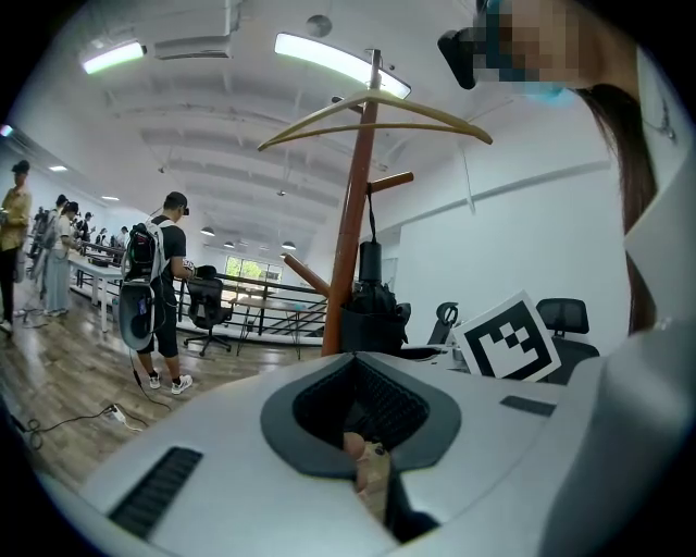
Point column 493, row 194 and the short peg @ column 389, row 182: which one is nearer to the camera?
the short peg @ column 389, row 182
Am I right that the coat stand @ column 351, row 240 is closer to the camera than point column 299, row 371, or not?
no
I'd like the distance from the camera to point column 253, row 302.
80.5 in
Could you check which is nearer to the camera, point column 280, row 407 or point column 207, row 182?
point column 280, row 407
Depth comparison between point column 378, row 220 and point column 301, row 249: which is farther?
point column 301, row 249
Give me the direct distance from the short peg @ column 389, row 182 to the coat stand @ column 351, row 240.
4.8 in
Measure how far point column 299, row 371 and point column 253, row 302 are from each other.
93.0 in
